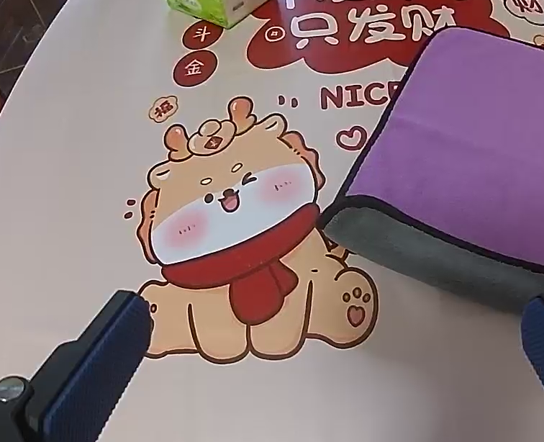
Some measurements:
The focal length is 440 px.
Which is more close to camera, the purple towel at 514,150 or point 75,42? the purple towel at 514,150
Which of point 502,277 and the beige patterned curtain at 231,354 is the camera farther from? beige patterned curtain not found
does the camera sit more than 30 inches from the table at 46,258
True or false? false
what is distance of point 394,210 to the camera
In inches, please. 13.8 inches
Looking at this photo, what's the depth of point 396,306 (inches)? 13.1 inches
